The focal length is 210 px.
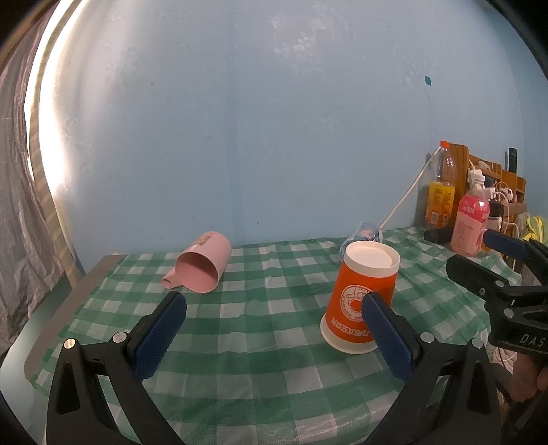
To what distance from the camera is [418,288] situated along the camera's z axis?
287 millimetres

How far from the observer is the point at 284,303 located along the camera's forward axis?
28.9 cm

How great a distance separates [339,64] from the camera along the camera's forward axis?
14.20 inches

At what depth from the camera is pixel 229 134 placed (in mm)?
394

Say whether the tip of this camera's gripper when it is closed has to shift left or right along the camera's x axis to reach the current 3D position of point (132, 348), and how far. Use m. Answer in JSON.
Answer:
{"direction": "left", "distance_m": 0.052}

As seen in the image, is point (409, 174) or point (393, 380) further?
point (409, 174)

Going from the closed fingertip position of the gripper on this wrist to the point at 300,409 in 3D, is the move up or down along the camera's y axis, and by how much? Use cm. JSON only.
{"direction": "down", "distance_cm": 13.1}

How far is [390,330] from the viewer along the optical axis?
0.072m

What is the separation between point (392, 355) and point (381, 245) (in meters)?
0.165

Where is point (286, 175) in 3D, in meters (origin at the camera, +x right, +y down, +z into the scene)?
(0.031, -0.118, 0.444)

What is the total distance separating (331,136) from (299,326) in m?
0.390

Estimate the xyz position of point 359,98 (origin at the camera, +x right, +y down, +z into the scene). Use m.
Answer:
(0.209, -0.314, 0.398)

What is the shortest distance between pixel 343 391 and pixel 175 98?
0.548 metres

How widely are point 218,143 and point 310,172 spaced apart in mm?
209

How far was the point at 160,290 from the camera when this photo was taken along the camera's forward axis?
31.1cm

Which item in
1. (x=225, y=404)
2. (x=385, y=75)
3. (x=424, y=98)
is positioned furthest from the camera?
(x=424, y=98)

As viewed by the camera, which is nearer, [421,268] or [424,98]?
[421,268]

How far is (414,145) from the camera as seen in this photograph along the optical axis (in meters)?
0.460

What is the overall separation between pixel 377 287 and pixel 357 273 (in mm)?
25

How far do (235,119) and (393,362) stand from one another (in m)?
0.445

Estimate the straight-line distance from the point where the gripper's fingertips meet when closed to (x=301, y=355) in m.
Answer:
0.132

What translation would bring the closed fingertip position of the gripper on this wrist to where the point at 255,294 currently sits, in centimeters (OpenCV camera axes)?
(-2.5, 6.4, 18.1)

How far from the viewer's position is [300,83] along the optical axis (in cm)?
37.1

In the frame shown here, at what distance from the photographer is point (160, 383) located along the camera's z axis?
15.4 centimetres

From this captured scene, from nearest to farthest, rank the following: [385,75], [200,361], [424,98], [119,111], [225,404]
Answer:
1. [225,404]
2. [200,361]
3. [119,111]
4. [385,75]
5. [424,98]

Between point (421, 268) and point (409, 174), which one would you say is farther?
point (409, 174)

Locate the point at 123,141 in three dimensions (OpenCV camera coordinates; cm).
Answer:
(-33.3, -19.9, 35.2)
